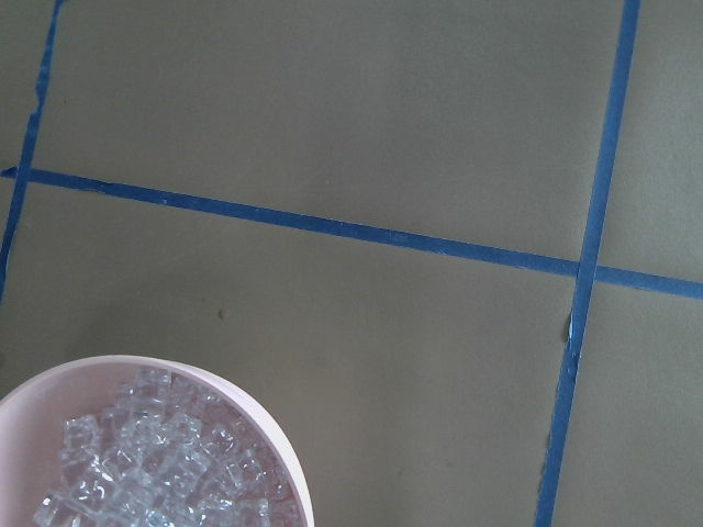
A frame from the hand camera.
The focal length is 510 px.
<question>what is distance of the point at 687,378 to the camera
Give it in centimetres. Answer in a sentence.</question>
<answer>The camera is 31.9 centimeters from the point at 687,378.</answer>
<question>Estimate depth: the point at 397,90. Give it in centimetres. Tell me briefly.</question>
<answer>About 34.9 centimeters.</answer>
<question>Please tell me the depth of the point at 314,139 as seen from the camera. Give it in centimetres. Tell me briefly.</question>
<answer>35.4 centimeters, roughly.</answer>
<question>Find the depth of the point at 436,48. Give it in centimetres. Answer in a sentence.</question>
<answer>It's roughly 34.8 centimeters from the lens.</answer>
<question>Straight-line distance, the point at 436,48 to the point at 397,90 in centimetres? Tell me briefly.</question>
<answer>Estimated: 3.9 centimeters.</answer>
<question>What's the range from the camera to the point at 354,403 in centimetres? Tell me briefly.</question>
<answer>Maybe 34.0 centimeters.</answer>
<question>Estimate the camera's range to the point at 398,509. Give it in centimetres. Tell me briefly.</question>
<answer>About 33.3 centimeters.</answer>
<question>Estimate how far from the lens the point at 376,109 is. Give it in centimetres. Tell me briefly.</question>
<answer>Roughly 35.0 centimeters from the viewpoint.</answer>
